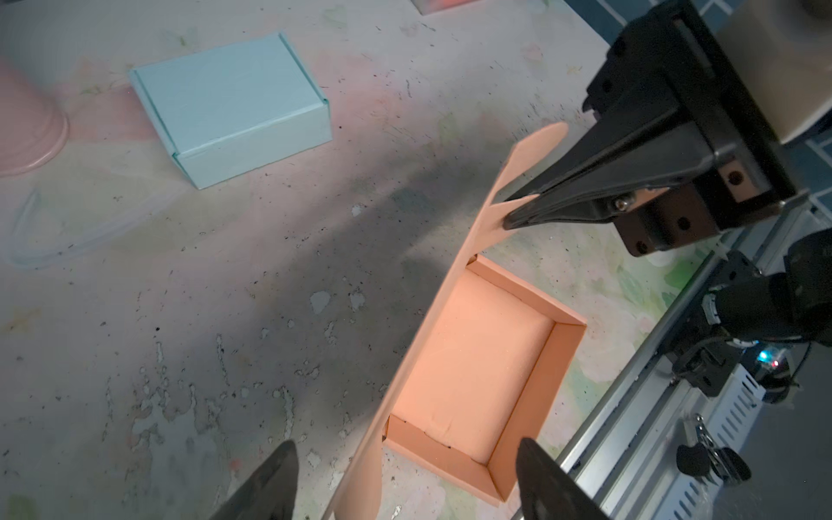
Measured in the wrist cam image, the teal box at pixel (235, 103)'s vertical distance from the end effector's aim line is 10.7 centimeters up.
Distance from the fingertips to the paper box at pixel (469, 398): 18.7 centimeters.
With respect to the gripper tips, the lateral displacement of the teal box at pixel (235, 103) is 16.0 centimeters left.
The approach depth from the fingertips to the teal box at pixel (235, 103) is about 26.6 centimeters.
